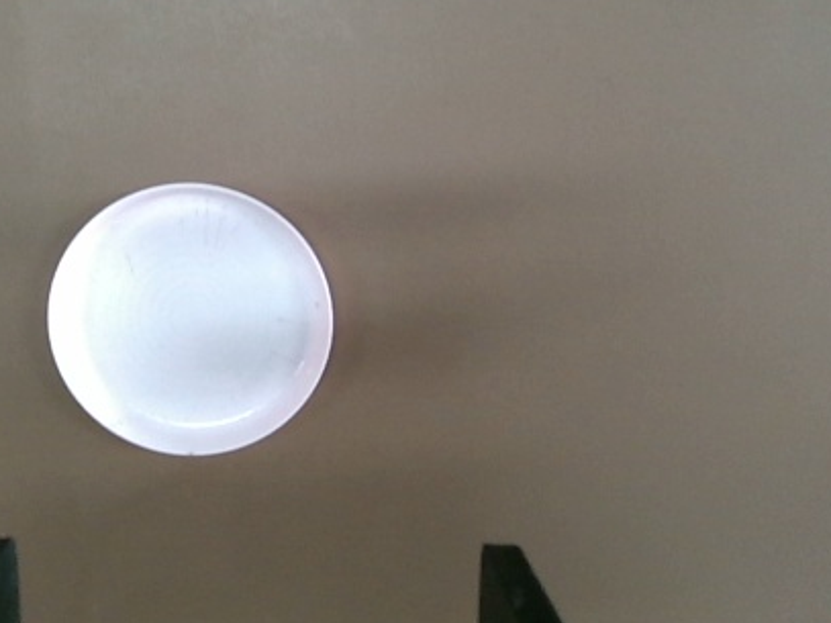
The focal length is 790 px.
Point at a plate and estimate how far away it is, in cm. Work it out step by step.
Location: (188, 311)
Endpoints: (47, 319), (331, 319)
Apparent size = 331 - 47 = 284 px
Actual size ~ 18.5 cm
Distance = focal length * actual size / apparent size = 790 * 18.5 / 284 = 51.5 cm
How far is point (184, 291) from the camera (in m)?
0.53
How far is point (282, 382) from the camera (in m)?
0.54
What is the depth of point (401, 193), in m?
0.52
